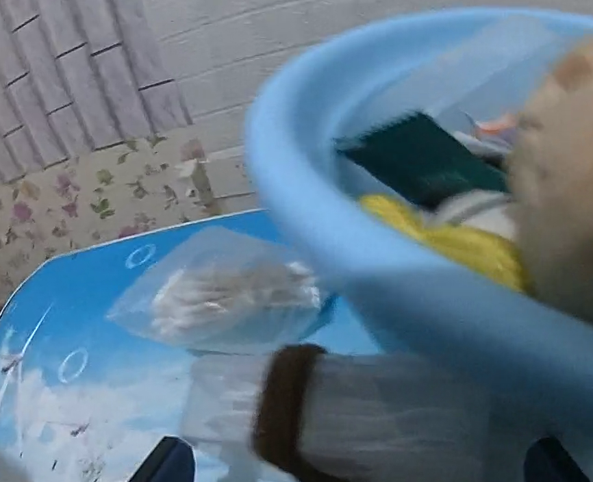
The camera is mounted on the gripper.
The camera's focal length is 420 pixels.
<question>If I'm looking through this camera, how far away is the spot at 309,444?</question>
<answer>82 millimeters</answer>
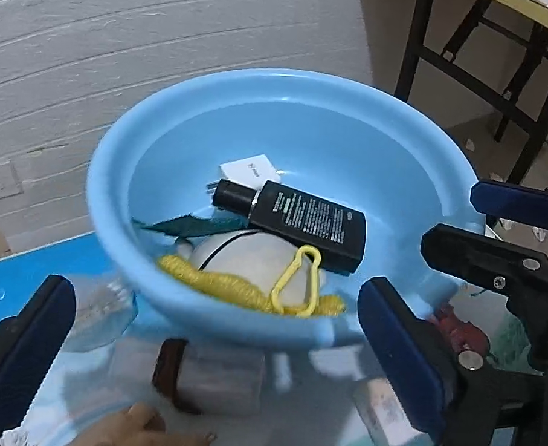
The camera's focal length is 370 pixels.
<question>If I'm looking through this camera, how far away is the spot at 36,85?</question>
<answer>539 millimeters</answer>
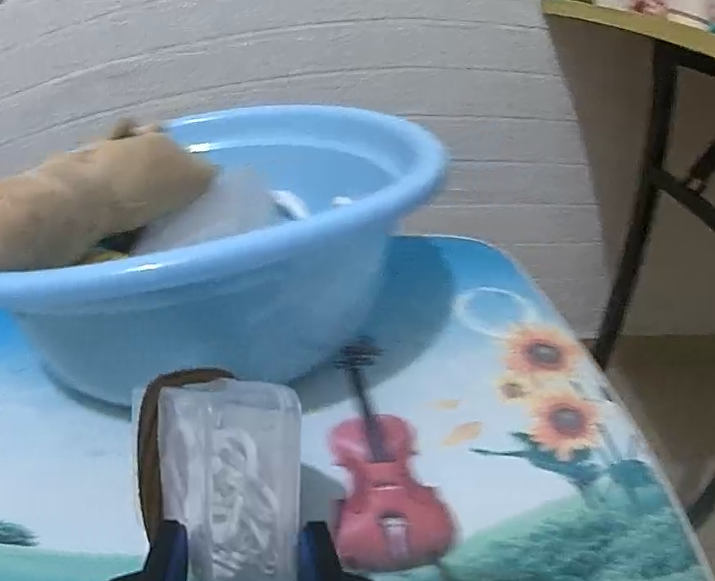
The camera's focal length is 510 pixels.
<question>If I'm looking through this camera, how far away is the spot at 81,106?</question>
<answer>657 millimeters</answer>
